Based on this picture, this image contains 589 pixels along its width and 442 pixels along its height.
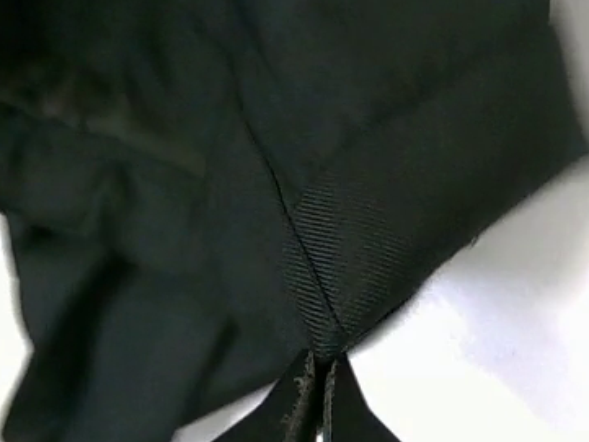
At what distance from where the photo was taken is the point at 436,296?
243 millimetres

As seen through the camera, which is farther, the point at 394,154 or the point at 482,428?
the point at 482,428

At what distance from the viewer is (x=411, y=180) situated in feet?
0.613

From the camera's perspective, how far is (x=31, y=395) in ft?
1.100

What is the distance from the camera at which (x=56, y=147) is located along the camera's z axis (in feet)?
1.088

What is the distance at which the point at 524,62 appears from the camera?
20.4 centimetres

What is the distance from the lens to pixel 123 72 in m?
0.325

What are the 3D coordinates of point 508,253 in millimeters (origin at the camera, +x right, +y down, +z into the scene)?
(77, 12, 226)

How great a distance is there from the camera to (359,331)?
15.7 cm

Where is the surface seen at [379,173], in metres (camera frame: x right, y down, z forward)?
(0.025, -0.014, 0.189)

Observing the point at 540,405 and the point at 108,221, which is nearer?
the point at 540,405

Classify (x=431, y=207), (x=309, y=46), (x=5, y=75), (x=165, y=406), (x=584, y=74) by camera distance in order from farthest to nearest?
1. (x=5, y=75)
2. (x=165, y=406)
3. (x=309, y=46)
4. (x=584, y=74)
5. (x=431, y=207)

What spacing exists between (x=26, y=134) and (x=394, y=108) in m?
0.208

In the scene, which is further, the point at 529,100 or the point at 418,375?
the point at 418,375

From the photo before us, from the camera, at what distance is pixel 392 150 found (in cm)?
19.5

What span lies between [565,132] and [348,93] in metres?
0.072

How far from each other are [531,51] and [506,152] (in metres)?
0.036

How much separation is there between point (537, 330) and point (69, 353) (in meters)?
0.234

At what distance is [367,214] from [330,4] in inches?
3.57

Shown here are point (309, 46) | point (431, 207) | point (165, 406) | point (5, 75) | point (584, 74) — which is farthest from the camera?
point (5, 75)

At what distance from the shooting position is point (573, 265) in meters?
0.214

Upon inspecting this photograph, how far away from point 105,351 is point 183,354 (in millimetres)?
55

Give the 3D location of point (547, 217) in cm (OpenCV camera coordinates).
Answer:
(8.9, -0.1, 21.8)
